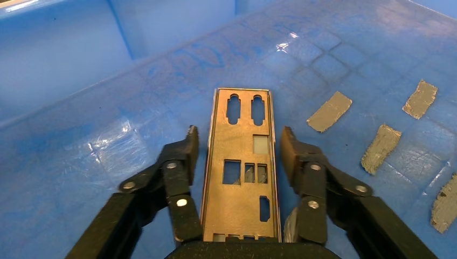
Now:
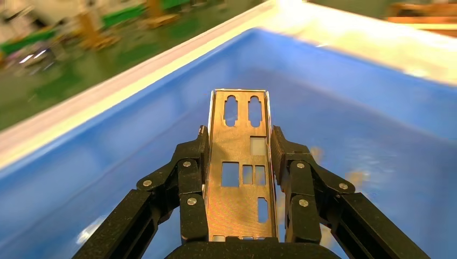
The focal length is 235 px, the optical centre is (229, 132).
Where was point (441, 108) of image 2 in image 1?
out of view
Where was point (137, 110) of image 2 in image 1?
out of view
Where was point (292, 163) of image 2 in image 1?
on the gripper
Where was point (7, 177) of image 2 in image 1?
out of view
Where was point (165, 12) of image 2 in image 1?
out of view
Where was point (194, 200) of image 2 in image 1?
on the gripper
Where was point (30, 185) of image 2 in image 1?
[26, 42]
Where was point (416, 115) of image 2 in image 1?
out of view
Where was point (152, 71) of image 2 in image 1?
out of view
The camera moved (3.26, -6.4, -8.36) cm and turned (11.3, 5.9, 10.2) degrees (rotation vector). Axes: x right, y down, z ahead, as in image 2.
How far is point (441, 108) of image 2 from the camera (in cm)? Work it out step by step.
Match in image 1: out of view, so can't triangulate
Estimated depth ≈ 29.9 cm
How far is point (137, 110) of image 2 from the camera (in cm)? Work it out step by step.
Match in image 1: out of view, so can't triangulate
Estimated depth ≈ 31.8 cm
